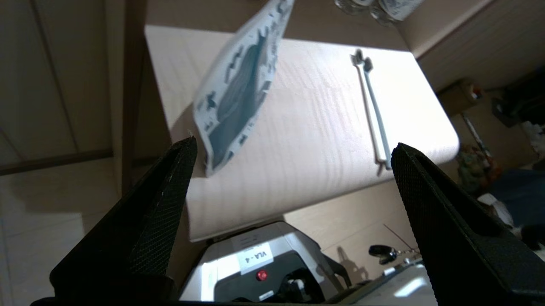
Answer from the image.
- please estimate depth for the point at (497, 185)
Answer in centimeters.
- 122.5 centimeters
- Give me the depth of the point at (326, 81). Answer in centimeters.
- 34.5 centimeters
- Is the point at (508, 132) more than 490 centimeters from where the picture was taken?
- No
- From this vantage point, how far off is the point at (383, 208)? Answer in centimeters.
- 135.0 centimeters
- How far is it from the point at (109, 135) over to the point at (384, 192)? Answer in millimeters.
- 1213 millimeters
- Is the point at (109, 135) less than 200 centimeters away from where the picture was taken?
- Yes
